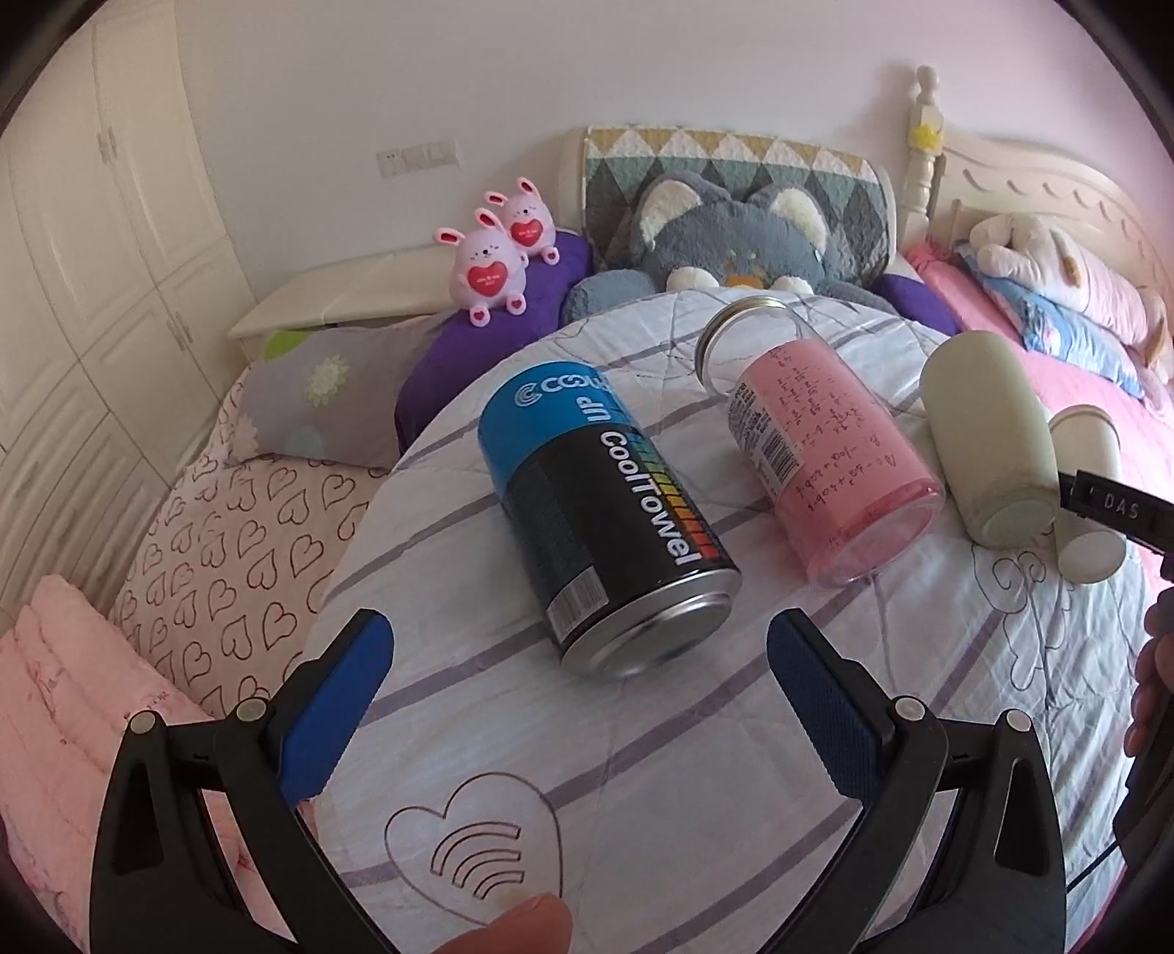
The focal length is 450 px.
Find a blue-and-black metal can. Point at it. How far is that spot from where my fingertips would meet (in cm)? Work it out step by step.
Where the fingertips would meet: at (576, 601), depth ≈ 13.1 cm
Blue-and-black metal can: at (629, 571), depth ≈ 12.4 cm
Forward = object depth − fingertip depth = 12.4 − 13.1 = -0.7 cm
Right of the fingertips ≈ 1.5 cm
Down from the fingertips ≈ -1.0 cm
Distance = √(forward² + right² + down²) = √((-0.7)² + 1.5² + (-1.0)²) = 1.9 cm
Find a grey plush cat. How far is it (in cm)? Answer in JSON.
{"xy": [695, 236], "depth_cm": 72.3}
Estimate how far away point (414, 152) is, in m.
0.976
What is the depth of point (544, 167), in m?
0.980
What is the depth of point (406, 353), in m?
0.831
